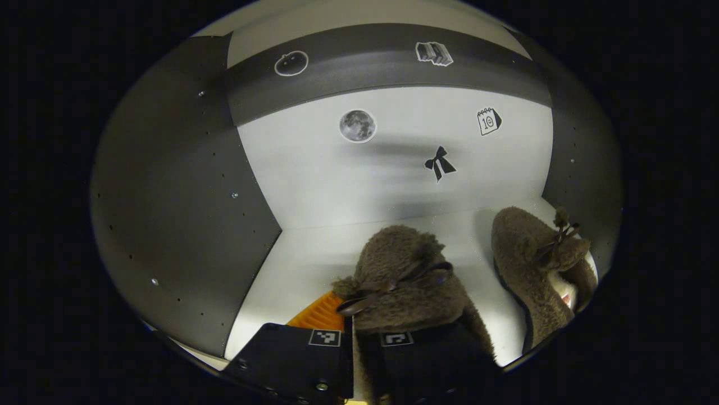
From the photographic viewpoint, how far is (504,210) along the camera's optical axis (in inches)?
6.09

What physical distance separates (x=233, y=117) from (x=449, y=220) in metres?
0.332

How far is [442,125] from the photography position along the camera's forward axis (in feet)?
0.549

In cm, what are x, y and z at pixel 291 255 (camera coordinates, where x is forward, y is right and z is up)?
(22.0, -9.1, -7.7)

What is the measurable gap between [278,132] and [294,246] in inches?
6.78

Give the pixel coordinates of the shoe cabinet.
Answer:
(186, 186)

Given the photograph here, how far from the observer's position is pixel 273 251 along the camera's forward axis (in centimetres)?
23.0

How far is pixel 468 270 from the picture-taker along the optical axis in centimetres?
15.4

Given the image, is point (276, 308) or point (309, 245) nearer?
point (276, 308)

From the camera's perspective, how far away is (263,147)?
19.3cm

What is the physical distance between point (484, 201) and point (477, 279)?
13.9 cm

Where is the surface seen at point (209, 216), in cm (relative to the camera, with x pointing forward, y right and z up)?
(13.6, -15.3, -1.3)

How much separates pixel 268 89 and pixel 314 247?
23.6cm

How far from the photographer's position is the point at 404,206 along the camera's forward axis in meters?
0.235

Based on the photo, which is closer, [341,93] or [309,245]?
[341,93]

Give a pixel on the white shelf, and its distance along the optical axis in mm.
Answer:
(303, 265), 202 mm

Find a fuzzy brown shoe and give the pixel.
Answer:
[401, 282]

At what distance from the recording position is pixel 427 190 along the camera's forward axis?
21.9cm

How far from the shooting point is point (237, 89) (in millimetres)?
142
